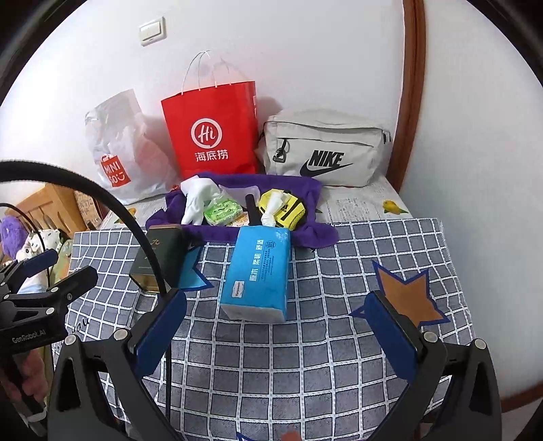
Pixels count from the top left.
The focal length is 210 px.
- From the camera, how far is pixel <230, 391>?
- 8.7 inches
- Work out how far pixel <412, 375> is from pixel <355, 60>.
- 28.3 inches
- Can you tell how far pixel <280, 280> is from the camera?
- 11.4 inches
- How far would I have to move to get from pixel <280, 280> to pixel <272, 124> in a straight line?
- 15.9 inches
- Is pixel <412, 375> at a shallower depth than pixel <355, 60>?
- yes
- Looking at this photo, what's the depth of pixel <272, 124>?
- 19.5 inches
